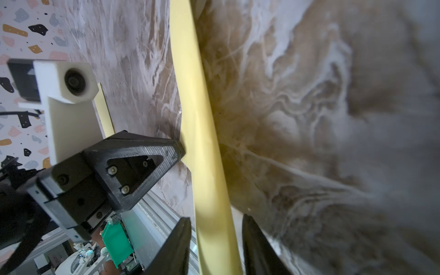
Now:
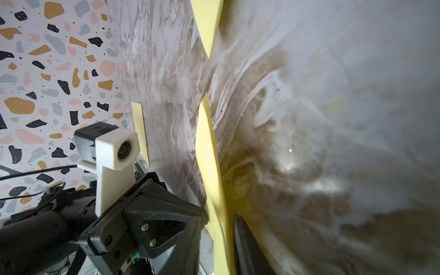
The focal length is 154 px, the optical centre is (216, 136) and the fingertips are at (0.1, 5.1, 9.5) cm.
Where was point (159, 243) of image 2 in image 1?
[133, 189]
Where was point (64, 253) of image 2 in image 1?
[20, 225]
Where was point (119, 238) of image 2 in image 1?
[79, 180]
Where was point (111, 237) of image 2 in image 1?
[68, 178]
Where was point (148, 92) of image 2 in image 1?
[103, 62]
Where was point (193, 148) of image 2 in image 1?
[154, 88]
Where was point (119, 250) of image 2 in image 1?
[82, 198]
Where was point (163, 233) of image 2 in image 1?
[137, 182]
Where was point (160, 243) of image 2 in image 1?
[134, 189]
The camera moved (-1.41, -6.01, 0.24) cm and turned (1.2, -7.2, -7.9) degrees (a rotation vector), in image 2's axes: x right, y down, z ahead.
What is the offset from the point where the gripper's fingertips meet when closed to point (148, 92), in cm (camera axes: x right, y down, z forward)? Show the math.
Match in image 1: (103, 62)
Lens distortion: small
Corrected for the turn = (103, 62) rotated by (-1.2, 7.2, 7.9) degrees = (141, 59)
Shift in y = 59 - 92 = -33 px
Pixels from centre = 59 - 136 = -77 px
Depth = (focal length * move down - pixels from centre * move ahead) / shift = (154 * (-6.01) - (-77) * 0.24) / (-33) = (-925.54 - (-18.48)) / (-33) = -907.06 / (-33) = 27.5 cm
Right of the camera ≈ -12.3 cm
Down from the camera ≈ -7.3 cm
From the fingertips = (right, down, depth) - fingertips = (-12.3, -7.3, 27.5) - (0.1, 5.1, 9.5) = (-12.4, -12.4, 18.0) cm
Between the fingers? no
